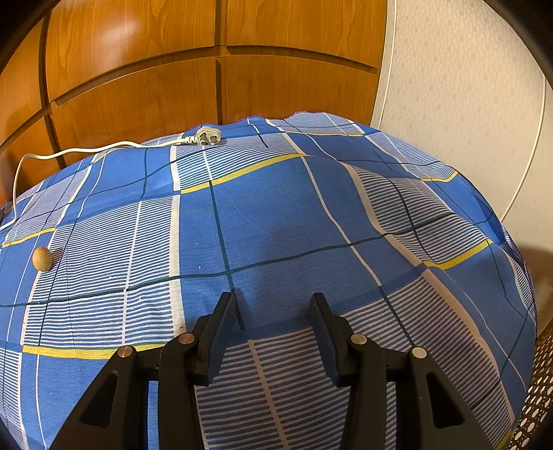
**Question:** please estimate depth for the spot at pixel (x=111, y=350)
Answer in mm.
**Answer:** 89 mm

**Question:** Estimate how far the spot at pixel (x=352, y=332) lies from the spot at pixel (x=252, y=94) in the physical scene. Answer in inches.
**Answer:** 16.9 in

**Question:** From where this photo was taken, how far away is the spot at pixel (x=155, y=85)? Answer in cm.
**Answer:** 26.5 cm

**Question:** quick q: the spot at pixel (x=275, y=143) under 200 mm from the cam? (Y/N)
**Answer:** N

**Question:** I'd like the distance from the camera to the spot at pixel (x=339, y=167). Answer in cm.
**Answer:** 19.4 cm

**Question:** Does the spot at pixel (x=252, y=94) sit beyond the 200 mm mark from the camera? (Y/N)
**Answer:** Y

